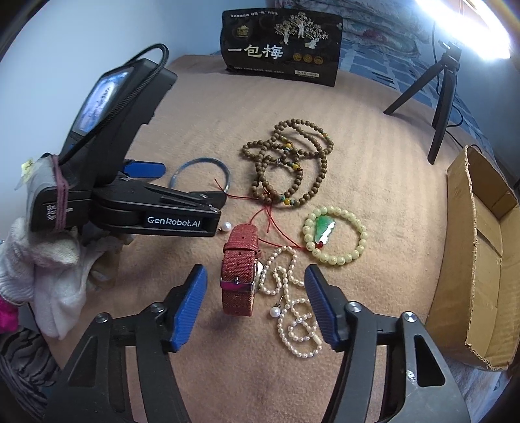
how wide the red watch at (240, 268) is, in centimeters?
2
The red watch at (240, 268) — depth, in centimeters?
11
